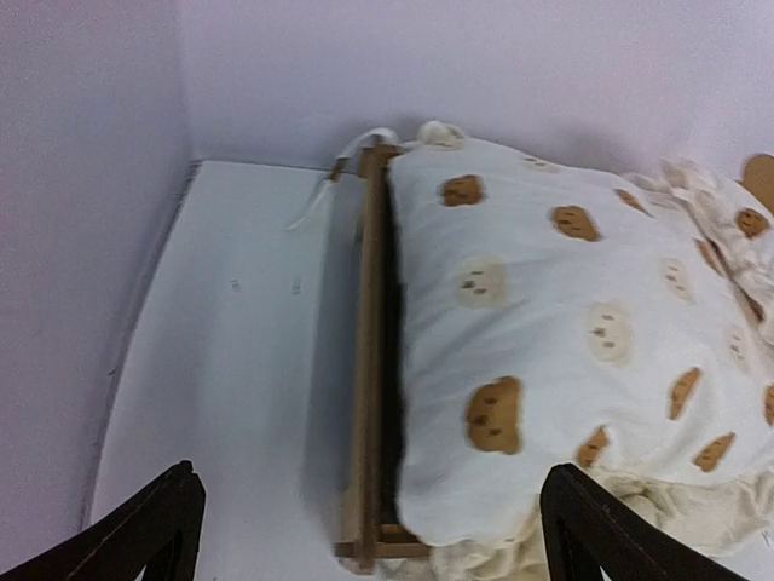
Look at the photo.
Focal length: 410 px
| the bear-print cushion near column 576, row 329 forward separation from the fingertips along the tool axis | 10.9 cm |
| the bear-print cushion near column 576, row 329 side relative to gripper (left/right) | Right |
